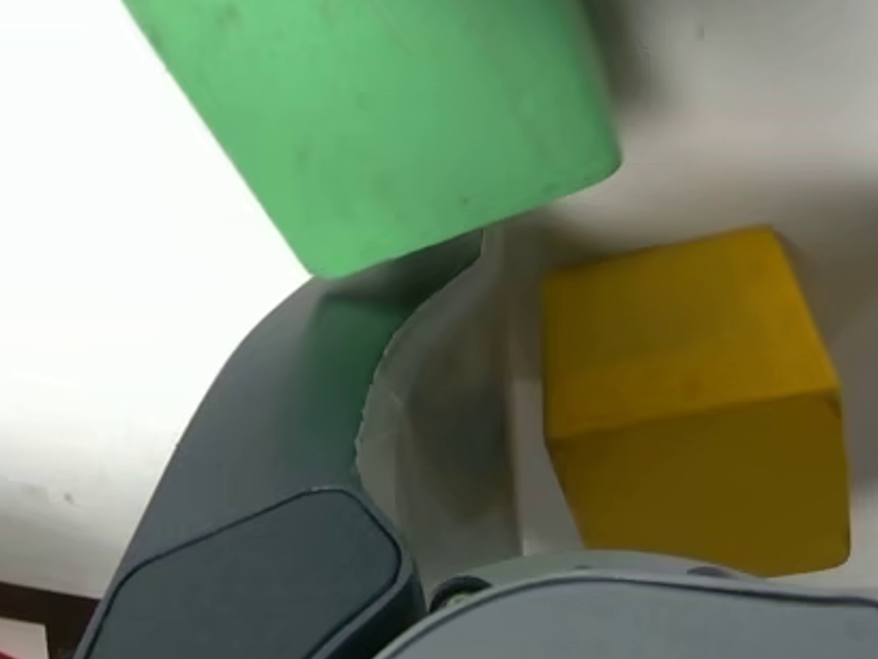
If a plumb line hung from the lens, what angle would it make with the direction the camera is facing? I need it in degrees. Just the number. 39
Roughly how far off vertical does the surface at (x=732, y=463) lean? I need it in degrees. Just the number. 83
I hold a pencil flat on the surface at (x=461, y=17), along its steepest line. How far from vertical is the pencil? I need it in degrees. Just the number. 84
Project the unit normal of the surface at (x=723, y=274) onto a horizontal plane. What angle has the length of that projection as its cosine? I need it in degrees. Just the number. 1
